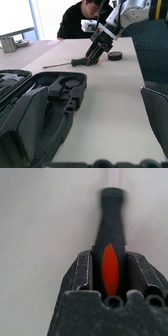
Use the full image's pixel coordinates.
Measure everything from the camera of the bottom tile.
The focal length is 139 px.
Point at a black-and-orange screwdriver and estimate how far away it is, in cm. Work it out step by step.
Pixel: (110, 255)
Edges: (95, 243), (125, 242)
Apparent span = sqrt((125 - 95)^2 + (243 - 242)^2) = 30 px
Real span ≈ 2.1 cm
Depth = focal length * real span / apparent span = 139 * 2.1 / 30 = 9.7 cm
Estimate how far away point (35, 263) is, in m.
0.10
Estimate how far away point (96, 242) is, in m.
0.10
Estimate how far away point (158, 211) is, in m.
0.11
